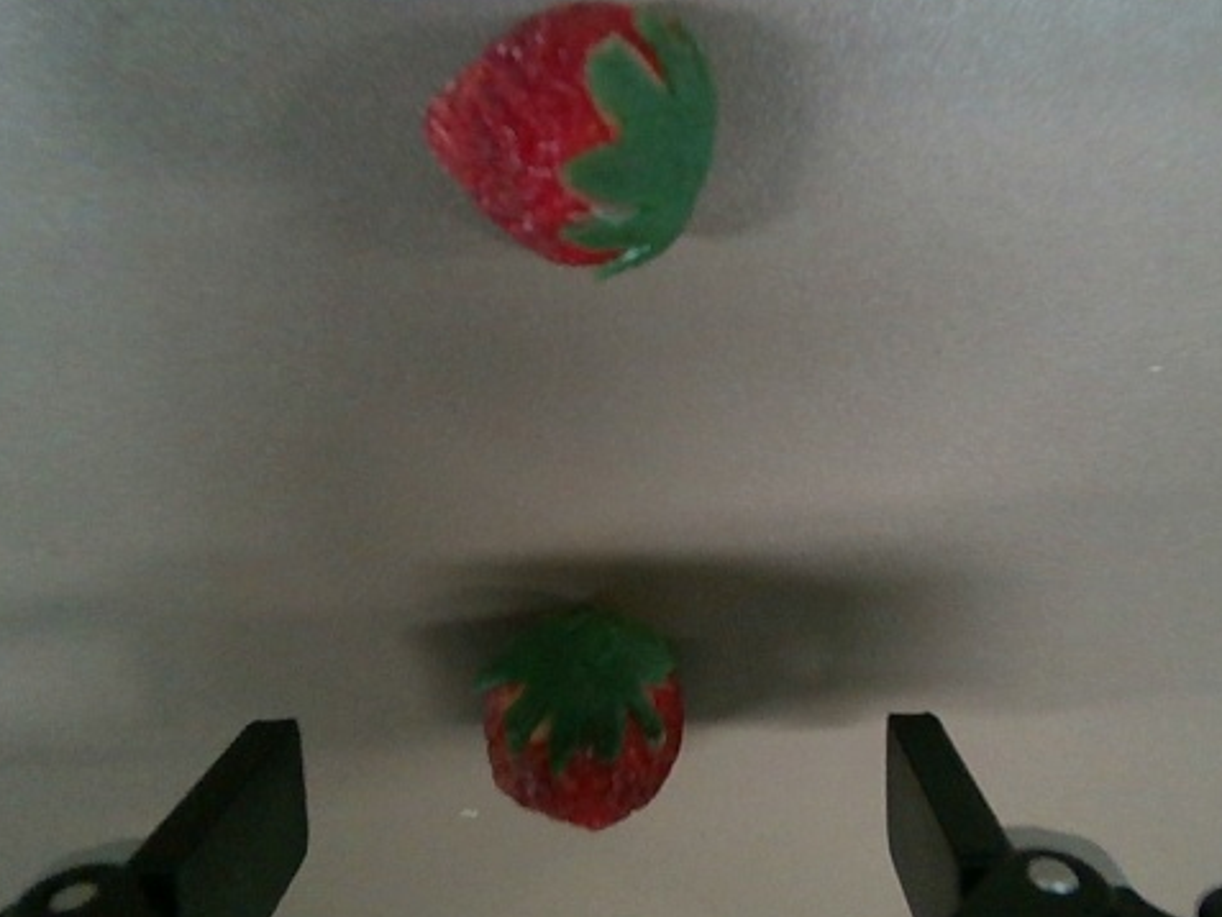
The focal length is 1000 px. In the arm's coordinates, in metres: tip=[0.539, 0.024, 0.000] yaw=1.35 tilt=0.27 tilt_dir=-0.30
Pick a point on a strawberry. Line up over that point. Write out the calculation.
Strawberry: at (580, 121)
Spot straight below the gripper: (597, 736)
Gap right in the image ≈ 0.003 m
Gap up in the image ≈ 0.101 m
Image right, in the arm's axes = (cos(yaw), sin(yaw)) = (cos(1.35), sin(1.35)) = (0.219, 0.976)
Image up, in the arm's axes = (-sin(yaw), cos(yaw)) = (-0.976, 0.219)
Move = gap right * image right + gap up * image up = 0.003 * (0.219, 0.976) + 0.101 * (-0.976, 0.219) = (-0.098, 0.025) m
Target = tip + move = (0.539, 0.024) + (-0.098, 0.025) = (0.441, 0.049) m
Length of the move = sqrt((-0.098)^2 + 0.025^2) = 0.101 m
Lined up to begin with (within 0.02 m)? 0.101 >= 0.02, so no
